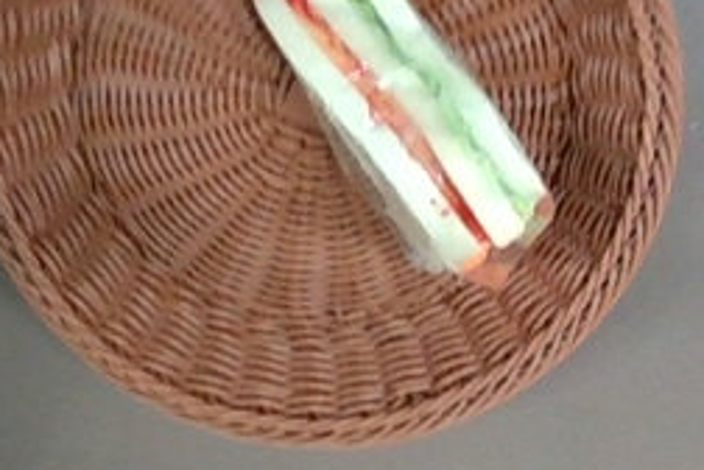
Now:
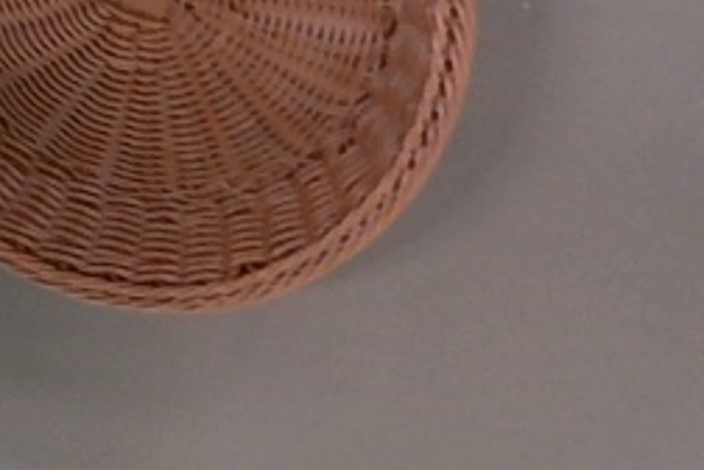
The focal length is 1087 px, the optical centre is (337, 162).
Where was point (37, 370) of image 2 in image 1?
out of view
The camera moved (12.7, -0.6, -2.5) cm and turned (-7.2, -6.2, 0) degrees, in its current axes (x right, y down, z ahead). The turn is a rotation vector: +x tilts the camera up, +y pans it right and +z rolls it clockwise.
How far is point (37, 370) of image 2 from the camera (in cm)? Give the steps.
Match in image 1: out of view, so can't triangulate
Depth ≈ 60.3 cm
